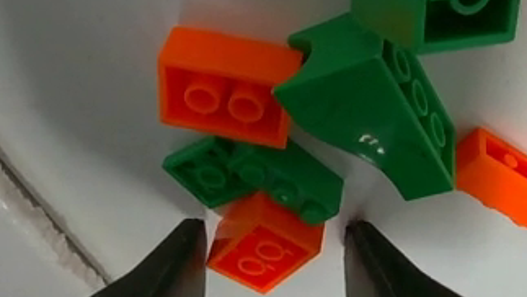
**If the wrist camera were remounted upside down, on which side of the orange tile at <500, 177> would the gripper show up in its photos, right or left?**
right

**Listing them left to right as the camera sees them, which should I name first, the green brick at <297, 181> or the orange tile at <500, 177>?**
the green brick

